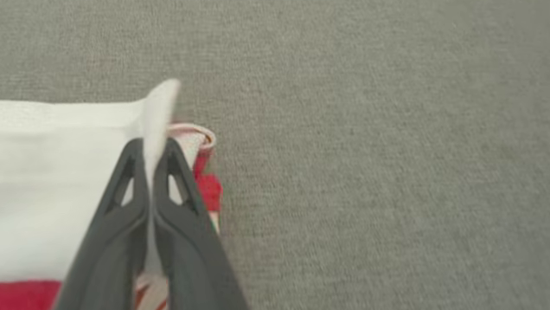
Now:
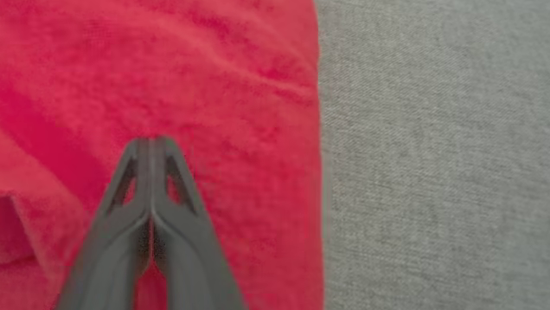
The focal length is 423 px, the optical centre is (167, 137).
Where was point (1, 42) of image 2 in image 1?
out of view
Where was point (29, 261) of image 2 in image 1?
out of view
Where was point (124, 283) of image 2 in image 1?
on the gripper
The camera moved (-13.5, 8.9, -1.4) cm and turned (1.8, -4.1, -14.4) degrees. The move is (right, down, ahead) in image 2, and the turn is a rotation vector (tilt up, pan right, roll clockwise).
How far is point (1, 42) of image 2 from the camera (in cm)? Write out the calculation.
Same point in image 1: out of view, so can't triangulate
Depth ≈ 13.4 cm
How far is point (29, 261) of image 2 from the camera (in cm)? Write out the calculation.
Same point in image 1: out of view, so can't triangulate
Depth ≈ 11.5 cm
